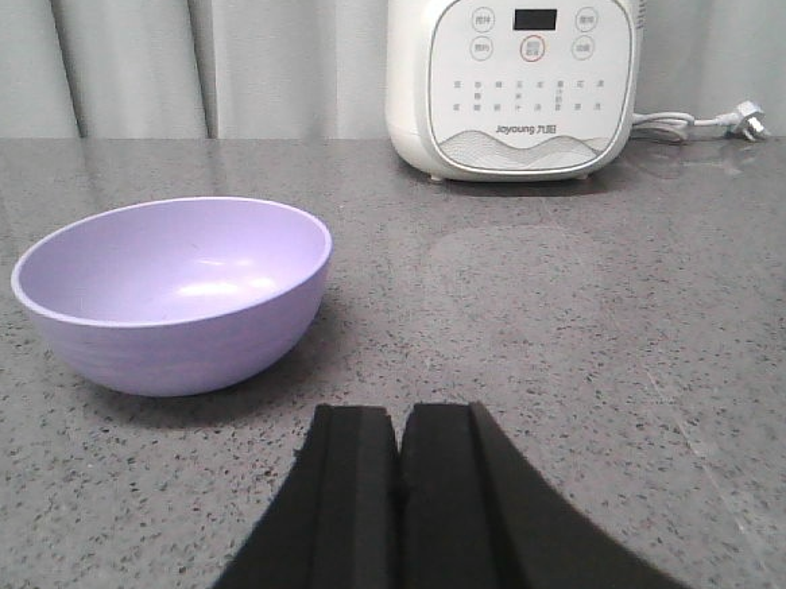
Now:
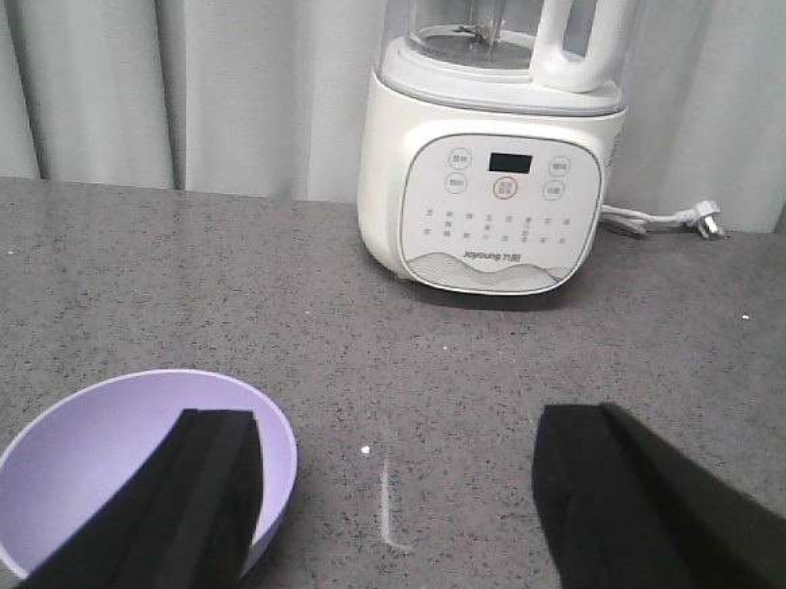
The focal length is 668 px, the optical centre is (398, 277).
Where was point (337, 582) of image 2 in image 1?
[384, 378]
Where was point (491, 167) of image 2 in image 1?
[516, 26]
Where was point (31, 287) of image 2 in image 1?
[69, 201]
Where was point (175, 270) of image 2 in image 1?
[209, 185]
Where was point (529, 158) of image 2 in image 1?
[554, 12]
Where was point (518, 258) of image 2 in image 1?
[553, 129]
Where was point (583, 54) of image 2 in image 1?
out of view
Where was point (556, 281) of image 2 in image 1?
[596, 154]
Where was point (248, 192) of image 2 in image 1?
[279, 135]
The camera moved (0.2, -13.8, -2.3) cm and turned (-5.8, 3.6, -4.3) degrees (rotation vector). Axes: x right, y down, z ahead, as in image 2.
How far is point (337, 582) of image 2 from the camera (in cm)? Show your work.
Match in image 1: (384, 378)
Lens distortion: small
With the camera's turn undone = (384, 378) rotated by (5.8, -3.6, 4.3) degrees = (337, 307)
Shift in y = 307 − 582 = -275 px
Pixels from centre = 307 − 277 = 30 px
Depth = (focal length × move down − pixels from centre × move ahead) ÷ shift = (668 × (-13.8) − 30 × (-2.3)) ÷ (-275) = (-9218.4 − (-69)) ÷ (-275) = -9149.4 ÷ (-275) = 33.3 cm
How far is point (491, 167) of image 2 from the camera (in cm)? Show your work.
Match in image 1: (516, 26)
Lens distortion: small
With the camera's turn undone = (516, 26) rotated by (5.8, -3.6, 4.3) degrees = (499, -43)
Shift in y = -43 − 167 = -210 px
Pixels from centre = -43 − 277 = -320 px
Depth = (focal length × move down − pixels from centre × move ahead) ÷ shift = (668 × (-13.8) − (-320) × (-2.3)) ÷ (-210) = (-9218.4 − 736) ÷ (-210) = -9954.4 ÷ (-210) = 47.4 cm
